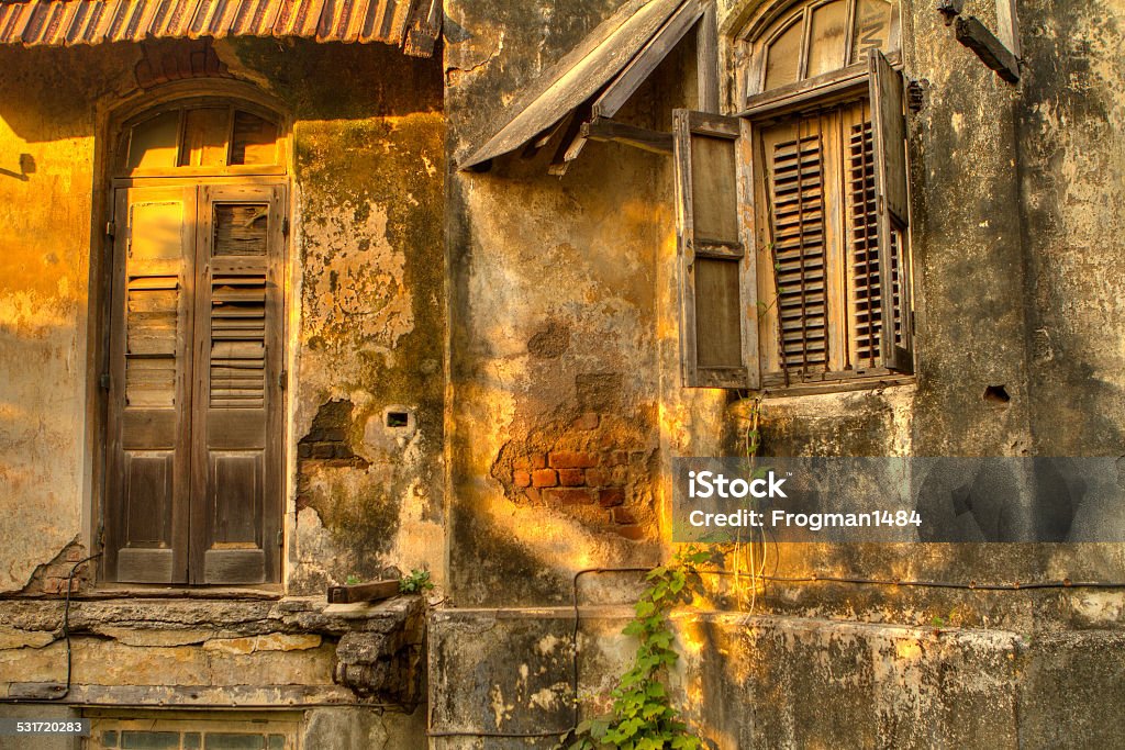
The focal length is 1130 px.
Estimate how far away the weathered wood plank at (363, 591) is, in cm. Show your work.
Endpoints: (326, 597), (400, 589)
Actual span ≈ 37.4 cm
Span in pixels = √((400 - 326)² + (597 - 589)²) = 74 px
Depth = focal length × actual span / span in pixels = 1130 × 37.4 / 74 = 571.1 cm
